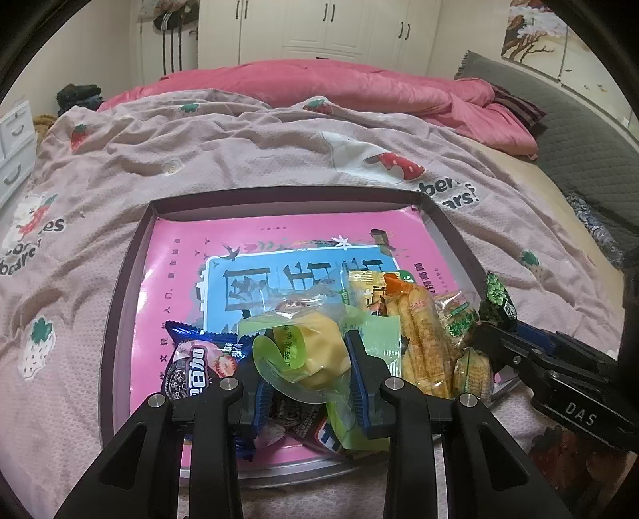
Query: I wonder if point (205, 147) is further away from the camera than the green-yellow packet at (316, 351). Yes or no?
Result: yes
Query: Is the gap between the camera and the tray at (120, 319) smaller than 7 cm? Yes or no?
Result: no
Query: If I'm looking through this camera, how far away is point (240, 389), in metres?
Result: I'd estimate 0.075 m.
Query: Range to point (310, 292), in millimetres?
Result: 157 mm.
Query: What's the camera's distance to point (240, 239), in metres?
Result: About 0.214 m from the camera.
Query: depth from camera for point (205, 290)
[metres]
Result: Around 0.178 m.
